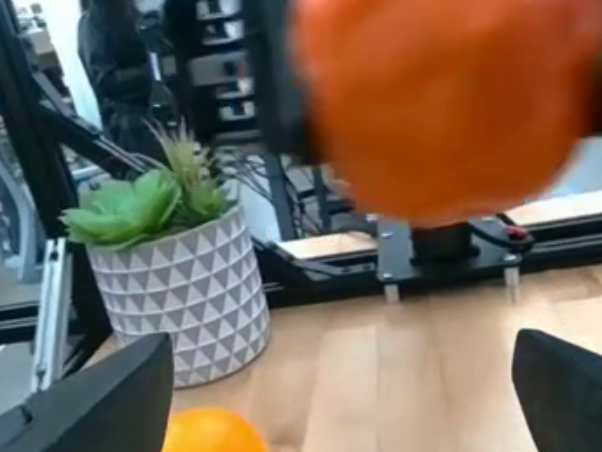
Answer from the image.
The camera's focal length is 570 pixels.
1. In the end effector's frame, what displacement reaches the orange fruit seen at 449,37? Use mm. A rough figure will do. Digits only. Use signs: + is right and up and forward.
+20, +57, +27
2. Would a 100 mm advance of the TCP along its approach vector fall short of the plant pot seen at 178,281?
Yes.
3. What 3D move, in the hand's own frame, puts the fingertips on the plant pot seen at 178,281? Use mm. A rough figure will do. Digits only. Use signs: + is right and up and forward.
-99, -108, +290
